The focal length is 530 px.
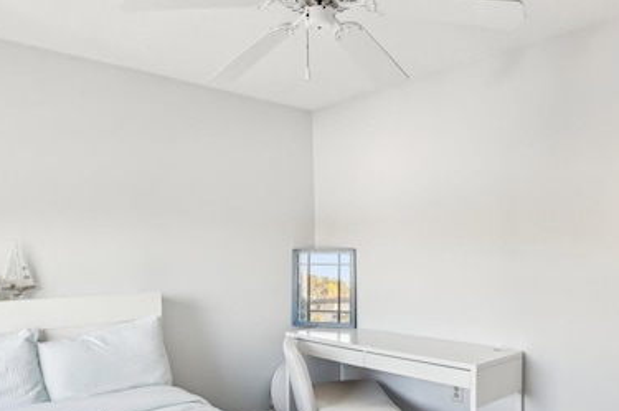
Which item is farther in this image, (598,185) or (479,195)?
(479,195)

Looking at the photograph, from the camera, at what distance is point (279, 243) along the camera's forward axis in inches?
148

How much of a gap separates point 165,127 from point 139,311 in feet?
3.66

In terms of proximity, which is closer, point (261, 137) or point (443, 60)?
point (443, 60)

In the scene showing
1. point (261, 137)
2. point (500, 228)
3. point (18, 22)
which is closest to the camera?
point (18, 22)

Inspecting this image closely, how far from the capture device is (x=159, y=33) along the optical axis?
260 centimetres

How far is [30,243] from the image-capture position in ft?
8.71

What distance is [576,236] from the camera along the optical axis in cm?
264

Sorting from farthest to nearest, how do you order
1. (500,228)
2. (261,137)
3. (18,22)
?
(261,137) > (500,228) > (18,22)

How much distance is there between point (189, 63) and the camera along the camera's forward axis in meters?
3.01

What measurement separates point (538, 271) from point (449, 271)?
0.53 metres

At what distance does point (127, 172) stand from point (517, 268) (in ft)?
7.34

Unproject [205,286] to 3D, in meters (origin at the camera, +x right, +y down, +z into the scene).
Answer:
(-0.67, 0.52, 3.33)

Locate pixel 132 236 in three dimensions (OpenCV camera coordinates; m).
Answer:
(-1.03, 0.19, 3.03)

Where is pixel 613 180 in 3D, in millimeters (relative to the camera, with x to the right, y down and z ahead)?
(1427, -109, 2542)

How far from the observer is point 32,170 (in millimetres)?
2699

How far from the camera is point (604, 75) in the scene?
8.55 ft

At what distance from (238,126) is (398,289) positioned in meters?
1.52

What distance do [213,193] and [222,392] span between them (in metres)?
1.29

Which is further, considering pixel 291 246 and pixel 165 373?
pixel 291 246

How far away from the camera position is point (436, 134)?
326cm

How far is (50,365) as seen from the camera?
91.3 inches

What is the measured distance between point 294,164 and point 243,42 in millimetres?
1331
